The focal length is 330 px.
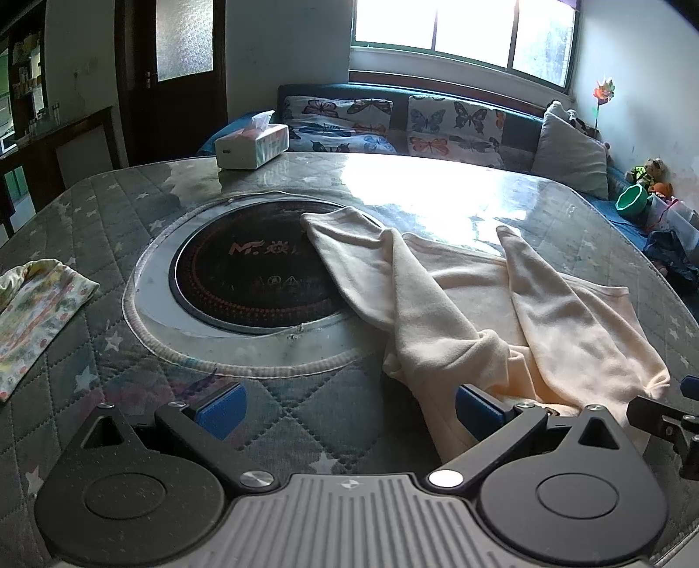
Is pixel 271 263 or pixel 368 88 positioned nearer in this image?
pixel 271 263

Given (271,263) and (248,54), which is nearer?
(271,263)

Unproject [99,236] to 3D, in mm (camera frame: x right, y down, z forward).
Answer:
(-343, -97, 338)

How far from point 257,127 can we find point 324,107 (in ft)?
4.409

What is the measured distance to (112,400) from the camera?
0.177 m

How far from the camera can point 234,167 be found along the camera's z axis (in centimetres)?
48.4

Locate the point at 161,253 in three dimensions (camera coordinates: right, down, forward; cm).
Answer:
(-20.9, -5.9, 31.2)

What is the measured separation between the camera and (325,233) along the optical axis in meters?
0.340

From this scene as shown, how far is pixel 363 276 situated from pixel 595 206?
73.71 inches

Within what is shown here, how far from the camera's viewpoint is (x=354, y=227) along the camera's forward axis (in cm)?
35.6

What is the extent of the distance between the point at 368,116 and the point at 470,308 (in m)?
1.687

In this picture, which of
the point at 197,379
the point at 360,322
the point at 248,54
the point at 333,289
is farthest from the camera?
the point at 248,54

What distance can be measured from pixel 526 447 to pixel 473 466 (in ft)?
0.077

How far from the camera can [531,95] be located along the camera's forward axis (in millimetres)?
2034

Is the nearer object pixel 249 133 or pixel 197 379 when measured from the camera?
pixel 197 379

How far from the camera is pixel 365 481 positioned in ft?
0.197

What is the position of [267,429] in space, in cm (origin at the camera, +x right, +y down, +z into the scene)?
(-5.0, 7.3, 18.0)

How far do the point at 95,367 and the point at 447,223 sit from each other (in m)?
0.399

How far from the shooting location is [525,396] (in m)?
0.177

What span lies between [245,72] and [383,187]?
1798 millimetres

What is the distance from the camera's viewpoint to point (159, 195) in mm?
422

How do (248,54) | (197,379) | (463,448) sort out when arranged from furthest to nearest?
(248,54) > (197,379) > (463,448)

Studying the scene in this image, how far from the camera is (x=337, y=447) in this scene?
6.88 inches
